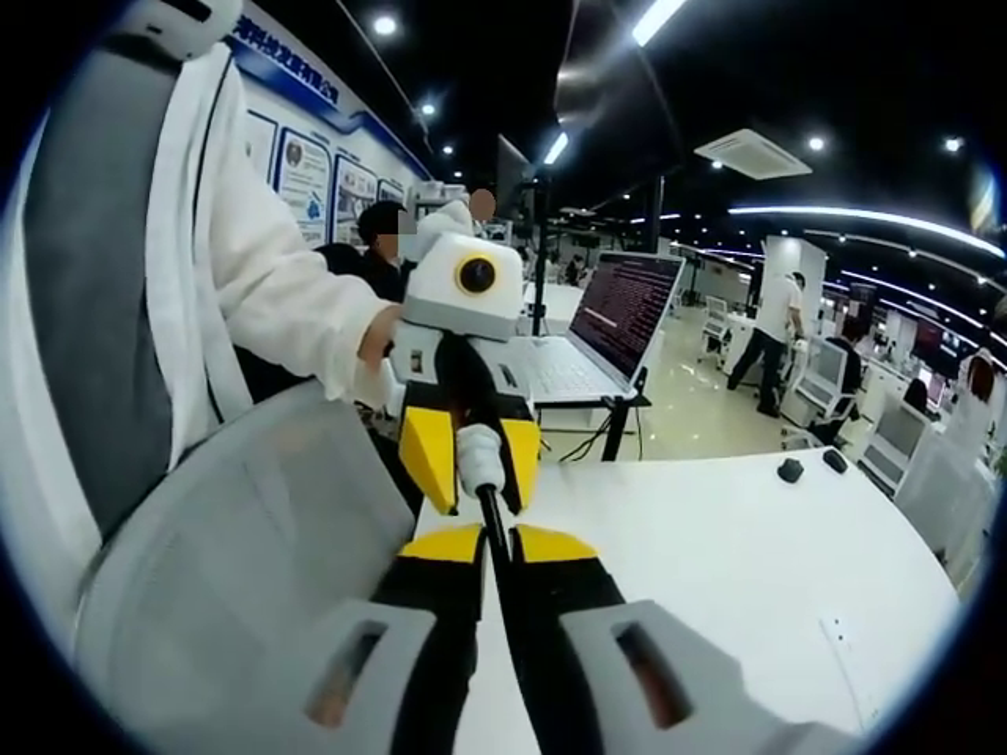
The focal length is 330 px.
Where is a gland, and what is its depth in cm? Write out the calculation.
Location: (480, 458)
Endpoints: (456, 462), (500, 458)
Size in the image = √((500 − 456)² + (462 − 458)²) = 44 px
Actual size ≈ 1.8 cm
Depth = focal length × actual size ÷ size in the image = 330 × 1.8 ÷ 44 = 13.5 cm
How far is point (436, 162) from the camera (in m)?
4.093
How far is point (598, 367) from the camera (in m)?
0.638
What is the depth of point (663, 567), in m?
0.366
